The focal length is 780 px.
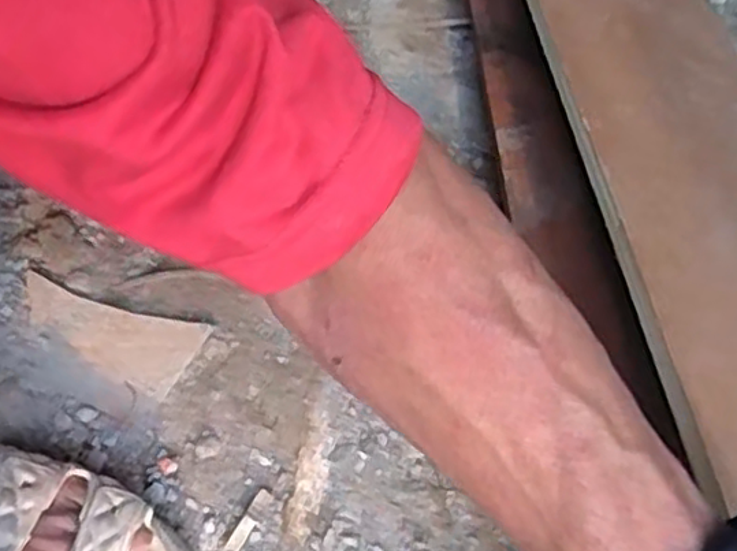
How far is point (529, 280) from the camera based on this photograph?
0.25m

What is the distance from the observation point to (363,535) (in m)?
0.50

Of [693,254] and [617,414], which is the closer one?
[617,414]

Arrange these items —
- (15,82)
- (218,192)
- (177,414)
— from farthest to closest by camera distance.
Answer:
(177,414)
(218,192)
(15,82)

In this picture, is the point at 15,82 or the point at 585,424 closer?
the point at 15,82

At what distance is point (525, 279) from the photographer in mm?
249

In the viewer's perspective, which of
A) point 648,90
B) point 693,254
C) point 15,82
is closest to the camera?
point 15,82

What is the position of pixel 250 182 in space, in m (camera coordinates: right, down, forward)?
(-0.035, -0.027, 0.229)

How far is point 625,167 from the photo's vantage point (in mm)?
532

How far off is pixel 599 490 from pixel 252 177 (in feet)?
0.47

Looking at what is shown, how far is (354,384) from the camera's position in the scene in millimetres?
265

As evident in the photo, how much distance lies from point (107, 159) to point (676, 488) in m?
0.20

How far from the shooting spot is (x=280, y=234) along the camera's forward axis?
234mm

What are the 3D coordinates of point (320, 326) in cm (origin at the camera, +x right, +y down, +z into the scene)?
(-1.6, 1.7, 26.0)

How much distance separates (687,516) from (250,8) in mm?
202

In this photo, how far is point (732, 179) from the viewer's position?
23.63 inches

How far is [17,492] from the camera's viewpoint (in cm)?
43.2

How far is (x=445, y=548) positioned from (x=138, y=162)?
36.9cm

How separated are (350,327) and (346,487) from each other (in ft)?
0.94

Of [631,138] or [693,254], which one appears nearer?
[693,254]

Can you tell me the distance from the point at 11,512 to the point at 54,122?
298mm

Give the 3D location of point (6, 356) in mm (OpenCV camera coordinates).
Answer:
(-260, 58, 561)

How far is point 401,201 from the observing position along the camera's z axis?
0.23 meters
